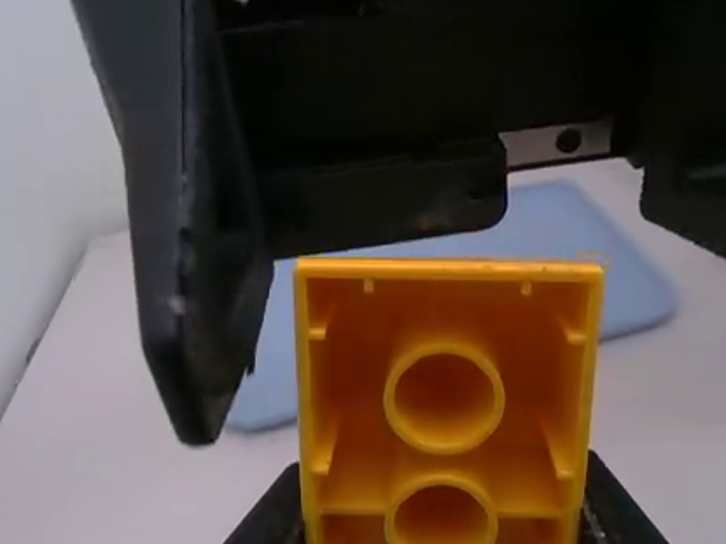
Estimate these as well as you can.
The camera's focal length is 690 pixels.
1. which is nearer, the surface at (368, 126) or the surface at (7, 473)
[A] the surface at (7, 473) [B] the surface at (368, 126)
[B] the surface at (368, 126)
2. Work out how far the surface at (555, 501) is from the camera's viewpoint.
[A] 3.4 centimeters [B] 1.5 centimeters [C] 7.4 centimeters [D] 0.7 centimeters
[C] 7.4 centimeters
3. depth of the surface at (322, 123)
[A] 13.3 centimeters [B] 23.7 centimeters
[A] 13.3 centimeters
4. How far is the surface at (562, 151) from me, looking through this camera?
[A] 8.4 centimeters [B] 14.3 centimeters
[B] 14.3 centimeters
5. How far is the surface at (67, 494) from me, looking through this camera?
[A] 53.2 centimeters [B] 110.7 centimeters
[A] 53.2 centimeters
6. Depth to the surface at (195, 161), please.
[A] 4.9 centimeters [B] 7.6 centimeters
[B] 7.6 centimeters
